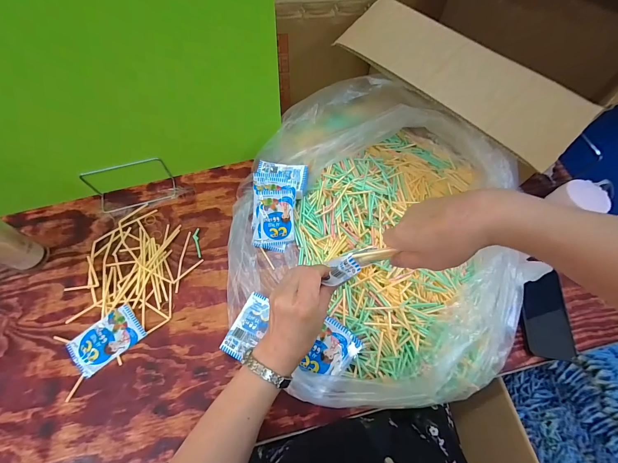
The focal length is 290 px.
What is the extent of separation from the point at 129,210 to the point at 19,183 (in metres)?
0.217

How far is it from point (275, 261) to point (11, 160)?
1.778 ft

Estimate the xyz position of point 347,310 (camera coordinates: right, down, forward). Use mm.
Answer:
(64, 133, 487)

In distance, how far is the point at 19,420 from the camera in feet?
1.434

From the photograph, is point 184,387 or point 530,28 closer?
point 184,387

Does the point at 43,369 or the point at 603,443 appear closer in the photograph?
the point at 43,369

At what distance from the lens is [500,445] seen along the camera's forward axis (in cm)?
53.8

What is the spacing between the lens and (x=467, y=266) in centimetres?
49.7

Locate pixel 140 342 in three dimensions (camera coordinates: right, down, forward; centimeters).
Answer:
(-28.4, 18.7, 48.5)

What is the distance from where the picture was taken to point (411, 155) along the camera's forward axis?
0.609m

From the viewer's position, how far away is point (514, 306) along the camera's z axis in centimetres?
48.0

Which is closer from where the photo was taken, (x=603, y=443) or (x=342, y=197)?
(x=342, y=197)

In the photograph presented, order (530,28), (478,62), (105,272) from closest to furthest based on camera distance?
(478,62)
(105,272)
(530,28)

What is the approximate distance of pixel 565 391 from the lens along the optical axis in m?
0.696

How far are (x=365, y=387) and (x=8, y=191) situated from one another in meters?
0.755

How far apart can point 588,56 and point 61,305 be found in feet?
3.522

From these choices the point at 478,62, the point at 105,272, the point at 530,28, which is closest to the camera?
the point at 478,62

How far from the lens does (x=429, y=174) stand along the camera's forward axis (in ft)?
1.943

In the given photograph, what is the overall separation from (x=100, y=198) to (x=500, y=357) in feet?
2.644

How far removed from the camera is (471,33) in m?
0.672

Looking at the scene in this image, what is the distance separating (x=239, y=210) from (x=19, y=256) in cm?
38.1

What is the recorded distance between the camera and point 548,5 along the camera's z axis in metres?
0.570

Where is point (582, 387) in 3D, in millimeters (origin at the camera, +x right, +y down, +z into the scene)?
(640, 365, 674)
